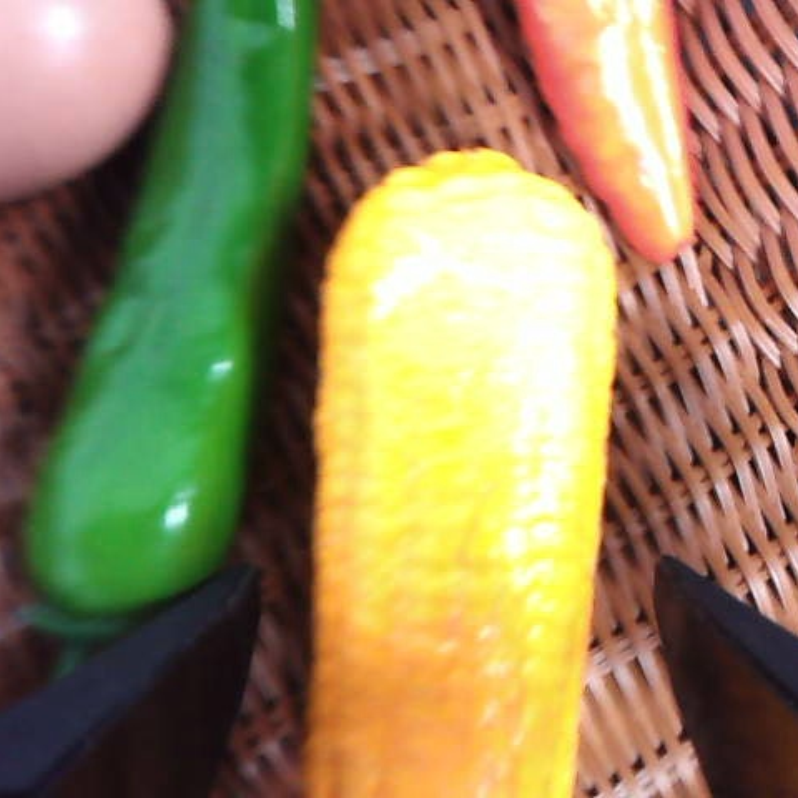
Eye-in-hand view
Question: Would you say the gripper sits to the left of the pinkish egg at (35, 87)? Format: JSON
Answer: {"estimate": false}

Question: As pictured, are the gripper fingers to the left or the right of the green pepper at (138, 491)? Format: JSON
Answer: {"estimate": "right"}

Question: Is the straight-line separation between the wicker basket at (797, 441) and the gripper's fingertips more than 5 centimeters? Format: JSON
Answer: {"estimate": true}

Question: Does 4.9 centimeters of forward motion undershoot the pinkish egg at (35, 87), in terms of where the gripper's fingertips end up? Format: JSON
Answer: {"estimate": false}

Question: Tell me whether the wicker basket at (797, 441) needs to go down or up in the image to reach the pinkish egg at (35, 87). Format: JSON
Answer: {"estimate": "up"}

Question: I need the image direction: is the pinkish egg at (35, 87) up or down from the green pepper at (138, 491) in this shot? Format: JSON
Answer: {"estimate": "up"}

